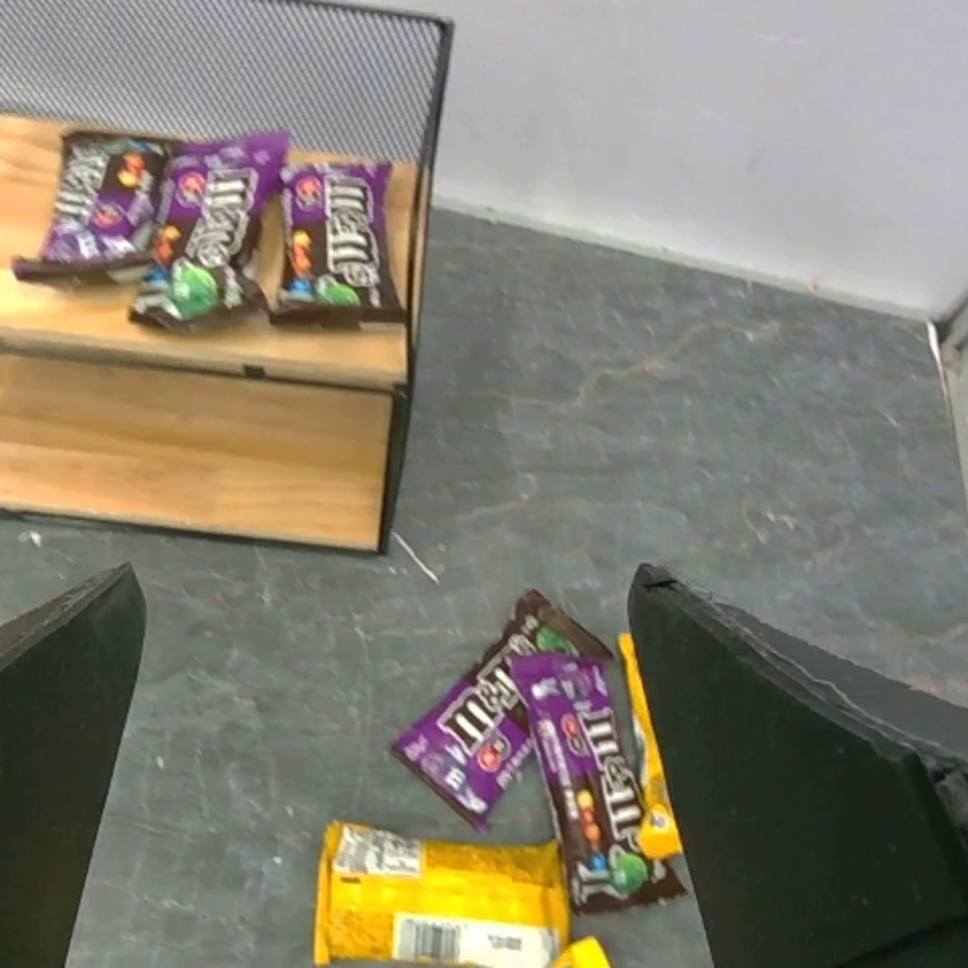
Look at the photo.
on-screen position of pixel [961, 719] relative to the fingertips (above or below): Below
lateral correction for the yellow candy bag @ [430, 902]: Right
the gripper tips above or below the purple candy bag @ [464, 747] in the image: Above
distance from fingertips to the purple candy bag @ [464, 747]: 333 mm
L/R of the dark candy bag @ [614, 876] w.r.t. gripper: Right
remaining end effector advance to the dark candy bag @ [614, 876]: 41 mm
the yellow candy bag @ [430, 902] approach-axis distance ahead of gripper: 26 mm
